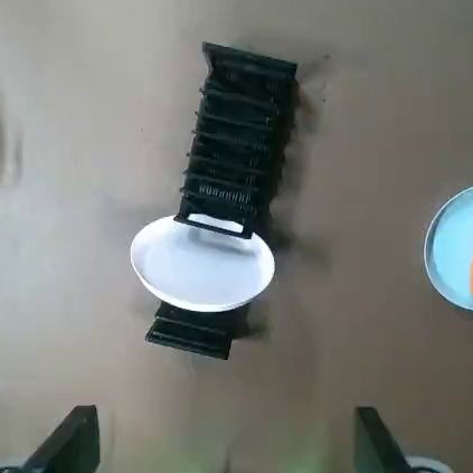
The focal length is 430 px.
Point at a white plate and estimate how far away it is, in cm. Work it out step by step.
Location: (202, 271)
Edge pixels: (130, 252), (268, 282)
Span in pixels = sqrt((268 - 130)^2 + (282 - 252)^2) = 141 px
Physical span ≈ 17.6 cm
Depth = focal length * physical span / span in pixels = 430 * 17.6 / 141 = 53.7 cm
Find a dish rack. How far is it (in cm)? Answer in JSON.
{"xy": [245, 114], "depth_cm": 57.8}
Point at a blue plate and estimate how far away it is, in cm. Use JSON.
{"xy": [451, 237], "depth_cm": 62.6}
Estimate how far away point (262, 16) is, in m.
0.582
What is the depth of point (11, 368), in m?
0.706
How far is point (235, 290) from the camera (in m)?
0.535
